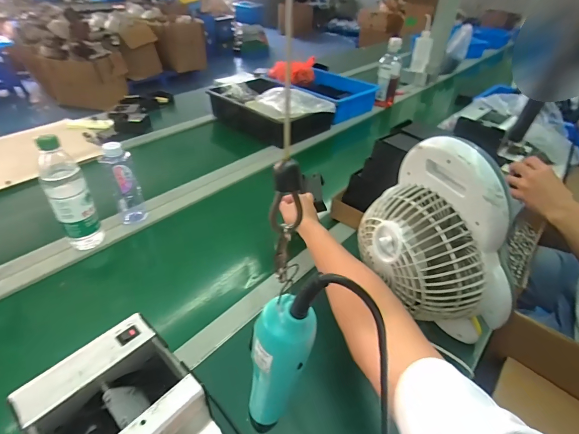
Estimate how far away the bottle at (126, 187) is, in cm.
68.1
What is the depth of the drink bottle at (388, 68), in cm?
129.4
